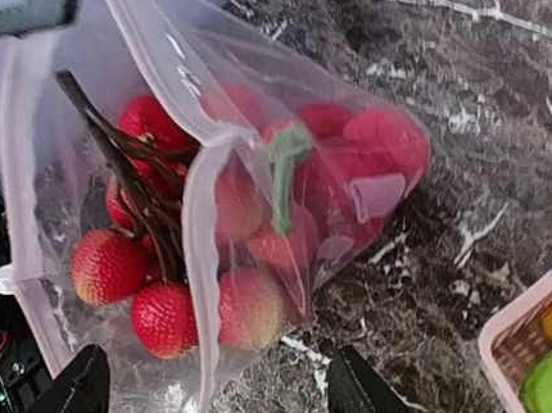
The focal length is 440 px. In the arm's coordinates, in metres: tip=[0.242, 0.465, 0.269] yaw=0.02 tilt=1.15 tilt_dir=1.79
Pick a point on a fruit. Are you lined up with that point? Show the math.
Fruit: pixel (108, 263)
Where the gripper would land if lowered straight down: (358, 408)
Gap right in the image ≈ -0.077 m
Gap up in the image ≈ 0.059 m
Image right, in the arm's axes = (cos(yaw), sin(yaw)) = (cos(0.02), sin(0.02)) = (1.000, 0.020)
Image up, in the arm's axes = (-sin(yaw), cos(yaw)) = (-0.020, 1.000)
Move = gap right × image right + gap up × image up = -0.077 × (1.000, 0.020) + 0.059 × (-0.020, 1.000) = (-0.078, 0.057) m
New position = tip + move = (0.242, 0.465) + (-0.078, 0.057) = (0.164, 0.522) m
Distance to move = √((-0.078)² + 0.057²) = 0.097 m
Lined up (within 0.02 m)? 0.097 ≥ 0.02, so no
